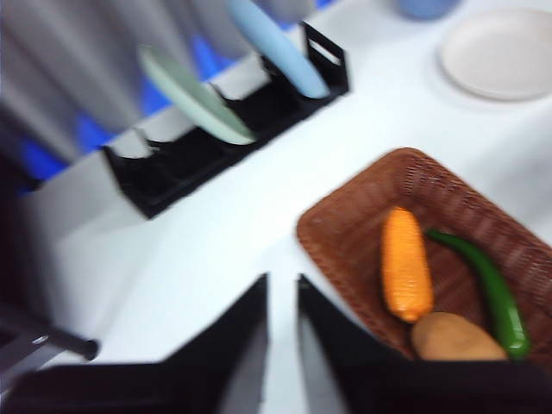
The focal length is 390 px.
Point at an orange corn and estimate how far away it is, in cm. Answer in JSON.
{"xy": [405, 269], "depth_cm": 42.4}
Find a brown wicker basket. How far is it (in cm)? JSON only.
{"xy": [338, 232], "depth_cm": 50.6}
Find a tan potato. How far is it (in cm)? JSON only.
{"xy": [443, 336], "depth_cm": 36.5}
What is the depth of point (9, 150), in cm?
67.1
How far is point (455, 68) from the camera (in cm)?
62.4
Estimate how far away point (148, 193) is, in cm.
62.0
